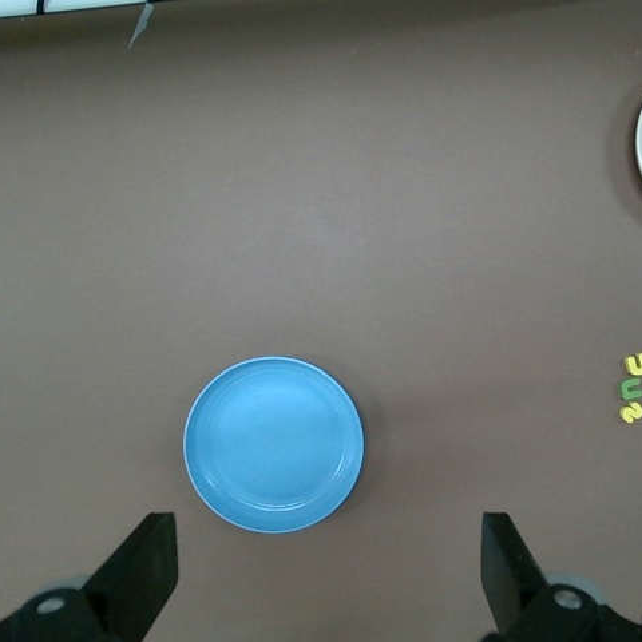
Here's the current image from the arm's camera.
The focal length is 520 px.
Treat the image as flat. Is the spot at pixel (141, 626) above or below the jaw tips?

below

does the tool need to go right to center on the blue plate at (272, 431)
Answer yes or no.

no

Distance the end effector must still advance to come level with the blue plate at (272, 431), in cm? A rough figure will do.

approximately 42 cm

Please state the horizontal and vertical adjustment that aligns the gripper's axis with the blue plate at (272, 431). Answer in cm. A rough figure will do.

left 9 cm / down 9 cm

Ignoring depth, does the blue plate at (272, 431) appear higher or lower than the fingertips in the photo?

higher

